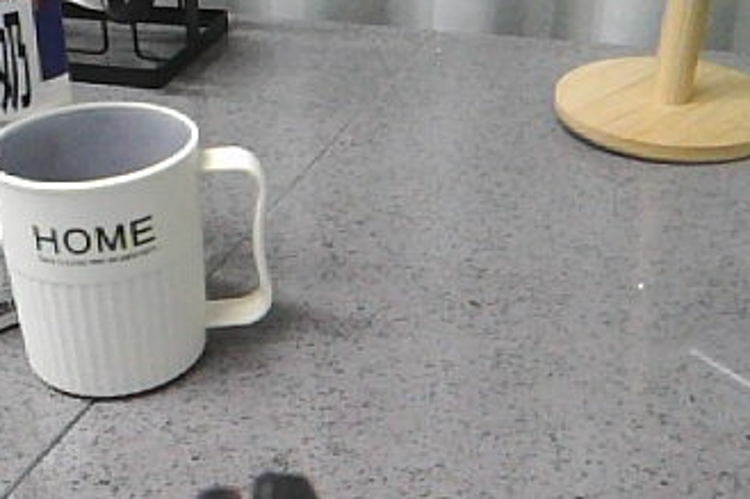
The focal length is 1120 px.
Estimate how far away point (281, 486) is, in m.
0.110
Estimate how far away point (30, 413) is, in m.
0.444
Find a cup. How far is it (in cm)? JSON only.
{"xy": [117, 187], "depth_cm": 39.9}
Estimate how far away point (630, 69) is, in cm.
69.3
